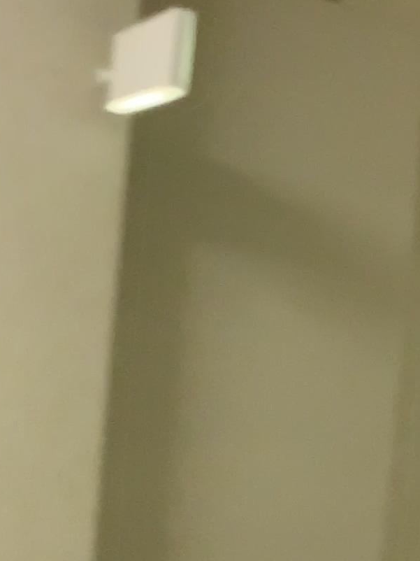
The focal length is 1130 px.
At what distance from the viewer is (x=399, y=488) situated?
4718 millimetres

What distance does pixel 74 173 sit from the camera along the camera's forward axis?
10.5ft

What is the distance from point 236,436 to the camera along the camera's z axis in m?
3.92

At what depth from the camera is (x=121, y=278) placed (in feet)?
12.0

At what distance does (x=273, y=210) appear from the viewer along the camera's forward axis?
158 inches

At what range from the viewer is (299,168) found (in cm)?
408

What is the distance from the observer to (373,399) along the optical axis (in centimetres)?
432

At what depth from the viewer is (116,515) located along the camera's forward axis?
143 inches

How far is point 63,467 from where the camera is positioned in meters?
3.18
